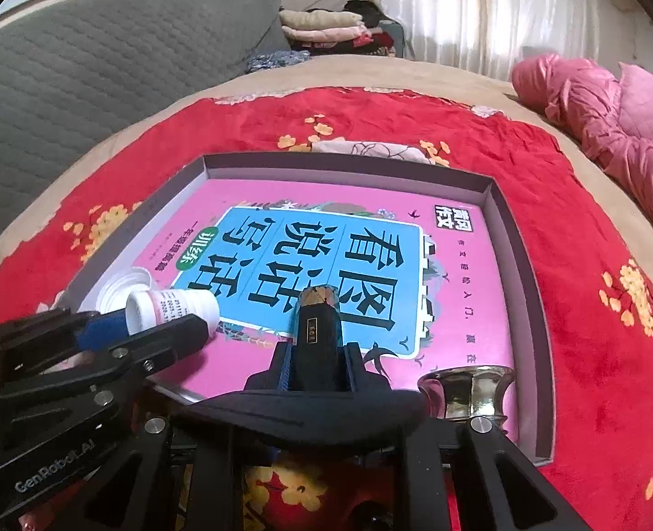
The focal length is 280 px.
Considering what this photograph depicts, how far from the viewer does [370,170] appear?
24.6cm

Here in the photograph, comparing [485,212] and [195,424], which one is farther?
[485,212]

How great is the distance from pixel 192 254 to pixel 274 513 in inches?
7.31

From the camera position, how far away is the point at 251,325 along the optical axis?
15.5 centimetres

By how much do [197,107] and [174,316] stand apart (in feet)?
2.059

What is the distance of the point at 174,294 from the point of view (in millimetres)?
123

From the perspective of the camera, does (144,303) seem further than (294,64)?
No

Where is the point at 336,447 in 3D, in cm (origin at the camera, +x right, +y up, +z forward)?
(0.2, -3.9, 5.2)

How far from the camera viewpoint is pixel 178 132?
0.436 metres

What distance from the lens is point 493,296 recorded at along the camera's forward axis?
0.158 meters

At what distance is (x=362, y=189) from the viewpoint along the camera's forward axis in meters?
0.251

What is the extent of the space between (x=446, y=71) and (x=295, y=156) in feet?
4.090

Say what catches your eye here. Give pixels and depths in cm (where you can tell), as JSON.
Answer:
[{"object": "grey headboard", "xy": [75, 80]}, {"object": "brass knob", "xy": [472, 391], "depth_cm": 8.4}, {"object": "pink book", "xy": [461, 294], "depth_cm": 16.3}]

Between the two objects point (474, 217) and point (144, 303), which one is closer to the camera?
point (144, 303)

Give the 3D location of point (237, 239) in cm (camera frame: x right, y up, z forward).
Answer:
(-6.9, 2.1, 21.1)

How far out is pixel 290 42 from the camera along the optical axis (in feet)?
4.527

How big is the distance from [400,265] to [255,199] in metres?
0.147

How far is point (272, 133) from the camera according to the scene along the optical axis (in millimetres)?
337
